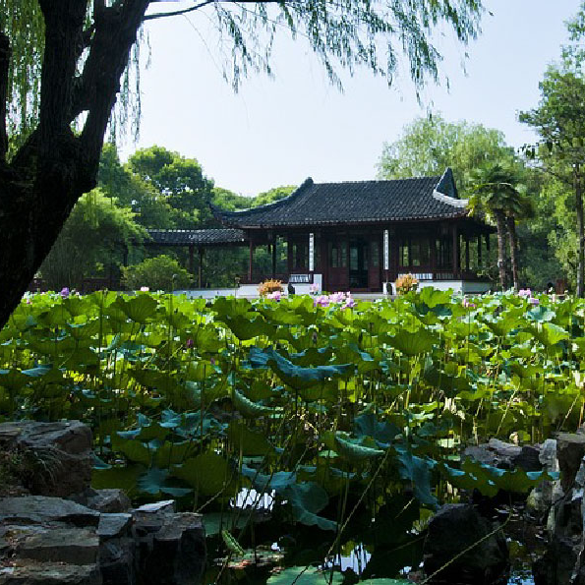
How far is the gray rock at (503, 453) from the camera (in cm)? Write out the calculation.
Opposite edges: (464, 450), (542, 465)
Physical size ≈ 38.1 cm
Apparent size = √((542 - 464)² + (465 - 450)²) = 79 px
Focal length ≈ 740 px
Depth = focal length × physical size / apparent size = 740 × 38.1 / 79 = 356.9 cm
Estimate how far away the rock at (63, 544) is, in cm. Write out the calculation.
Opposite edges: (17, 546), (99, 546)
Physical size ≈ 18.5 cm
Apparent size = 99 - 17 = 82 px
Depth = focal length × physical size / apparent size = 740 × 18.5 / 82 = 167.0 cm
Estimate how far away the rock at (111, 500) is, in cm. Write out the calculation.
Opposite edges: (86, 501), (131, 501)
Physical size ≈ 13.9 cm
Apparent size = 131 - 86 = 45 px
Depth = focal length × physical size / apparent size = 740 × 13.9 / 45 = 228.6 cm
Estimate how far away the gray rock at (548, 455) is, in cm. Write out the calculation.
Opposite edges: (547, 439), (549, 472)
Physical size ≈ 16.0 cm
Apparent size = √((549 - 547)² + (472 - 439)²) = 33 px
Depth = focal length × physical size / apparent size = 740 × 16.0 / 33 = 358.8 cm
